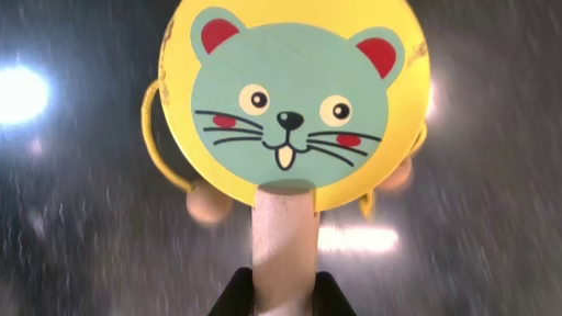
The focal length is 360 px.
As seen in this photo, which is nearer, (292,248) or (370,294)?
(292,248)

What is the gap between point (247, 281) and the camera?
85 millimetres

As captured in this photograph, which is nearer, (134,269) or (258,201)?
(258,201)

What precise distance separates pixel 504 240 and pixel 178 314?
0.111 m

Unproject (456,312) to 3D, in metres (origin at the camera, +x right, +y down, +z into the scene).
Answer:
(0.061, 0.054, 0.122)

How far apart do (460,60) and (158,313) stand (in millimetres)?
124

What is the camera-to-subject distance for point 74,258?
0.115 metres

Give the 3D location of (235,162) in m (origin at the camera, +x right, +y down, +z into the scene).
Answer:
(-0.010, 0.001, 0.081)

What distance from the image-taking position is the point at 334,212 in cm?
10.1

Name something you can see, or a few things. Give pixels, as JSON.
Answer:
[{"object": "yellow drum toy", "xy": [293, 96]}]

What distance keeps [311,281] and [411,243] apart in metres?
0.038

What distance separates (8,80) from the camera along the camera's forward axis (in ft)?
0.280

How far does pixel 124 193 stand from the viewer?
0.332 feet

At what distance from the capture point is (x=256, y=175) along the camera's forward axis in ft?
0.267

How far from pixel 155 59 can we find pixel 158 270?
0.070 metres

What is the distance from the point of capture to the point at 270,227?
81mm

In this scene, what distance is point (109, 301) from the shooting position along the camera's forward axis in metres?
0.126

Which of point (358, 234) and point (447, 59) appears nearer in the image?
point (447, 59)
